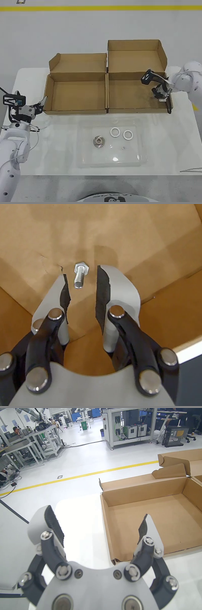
Does the camera see the point at column 109, row 397 at a greater distance than the point at column 86, row 351? Answer yes or no.
=> No
What's the z-distance of the point at column 69, row 238 from the camera in inches?
=> 5.2 inches
Range to the point at column 99, row 334 in inches?
=> 7.4 inches
Tell me the distance from the viewpoint to the point at column 27, row 361. Answer in inches.
=> 2.7 inches
If you stretched a string from the point at column 184, row 253 straight to the point at column 99, row 334, how long would it be in inches?
=> 5.1 inches
the point at column 184, row 253 vs the point at column 27, row 292, which is further away
=> The point at column 27, row 292
